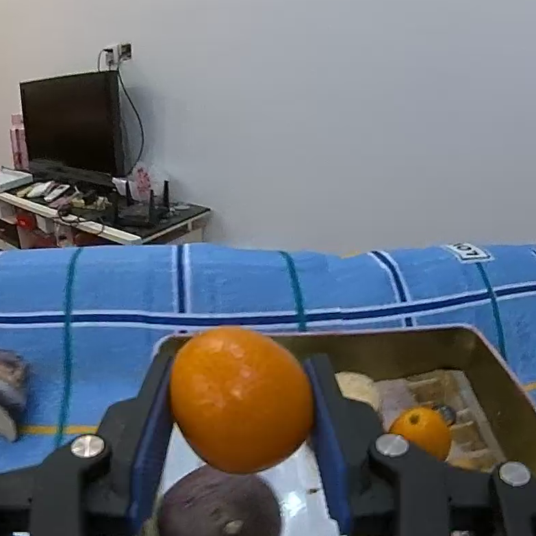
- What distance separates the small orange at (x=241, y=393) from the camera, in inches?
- The small orange at (x=241, y=393) sits about 3.6 in away.
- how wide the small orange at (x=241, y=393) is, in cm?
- About 3.4 cm across.
